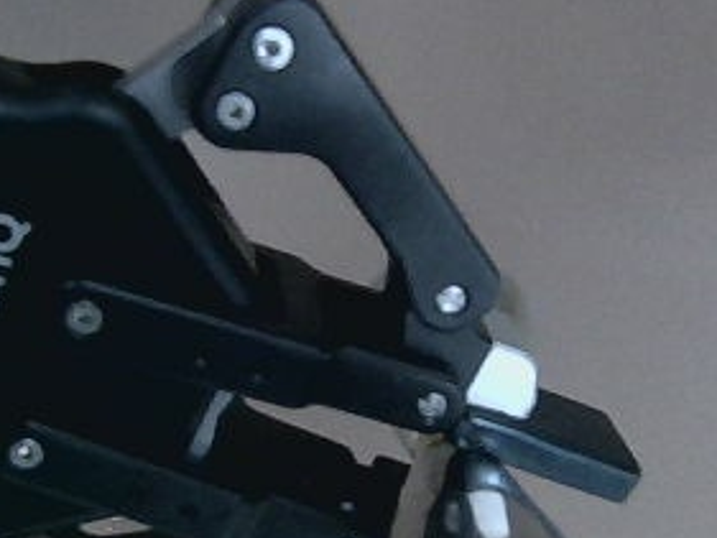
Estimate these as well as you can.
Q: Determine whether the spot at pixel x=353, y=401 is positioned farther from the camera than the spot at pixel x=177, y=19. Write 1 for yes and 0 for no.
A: 0
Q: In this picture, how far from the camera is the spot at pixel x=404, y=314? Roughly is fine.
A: Close to 19 centimeters.
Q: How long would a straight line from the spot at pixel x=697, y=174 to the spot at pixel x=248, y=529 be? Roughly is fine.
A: Somewhere around 23 centimeters.
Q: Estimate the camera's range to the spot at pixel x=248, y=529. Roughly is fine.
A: Somewhere near 19 centimeters.
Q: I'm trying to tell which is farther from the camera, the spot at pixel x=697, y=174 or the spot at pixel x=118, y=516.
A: That's the spot at pixel x=697, y=174.
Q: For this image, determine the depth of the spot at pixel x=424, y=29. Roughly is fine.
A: Maybe 37 centimeters.
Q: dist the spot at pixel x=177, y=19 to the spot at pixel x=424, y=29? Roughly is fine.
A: approx 8 centimeters
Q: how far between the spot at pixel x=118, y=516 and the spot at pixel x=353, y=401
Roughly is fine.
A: Around 4 centimeters, point to point.
